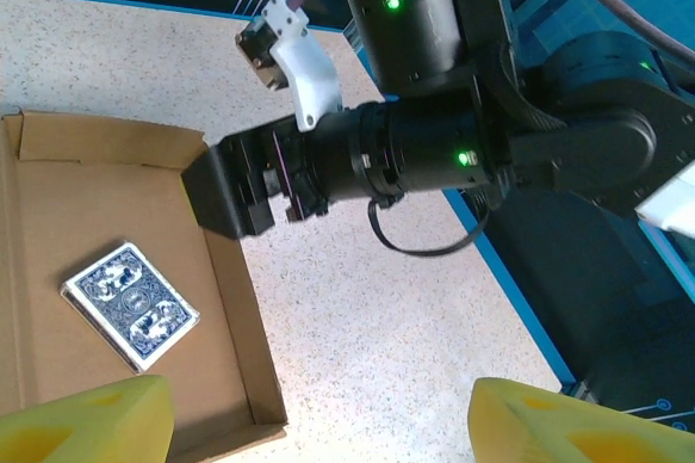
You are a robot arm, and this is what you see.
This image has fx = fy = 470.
Left/right offset of the pack seen at (129, 304) with respect to the end effector?
152 mm to the left.

How much farther forward along the gripper's pointing direction is the pack seen at (129, 304) than the fingertips?
About 230 mm.

